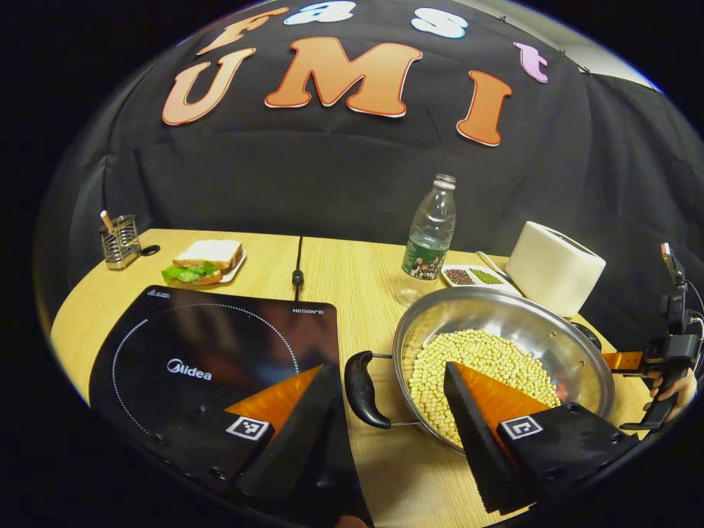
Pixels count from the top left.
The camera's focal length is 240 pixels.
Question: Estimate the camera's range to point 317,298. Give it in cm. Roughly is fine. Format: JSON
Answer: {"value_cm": 36}

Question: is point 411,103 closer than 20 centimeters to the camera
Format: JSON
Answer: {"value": false}

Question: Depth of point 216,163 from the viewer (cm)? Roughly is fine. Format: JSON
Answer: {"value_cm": 49}

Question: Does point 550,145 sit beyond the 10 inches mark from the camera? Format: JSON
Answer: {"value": true}

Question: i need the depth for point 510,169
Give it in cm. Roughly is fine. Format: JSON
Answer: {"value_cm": 50}

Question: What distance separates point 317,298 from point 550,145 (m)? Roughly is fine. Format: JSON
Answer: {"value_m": 0.81}

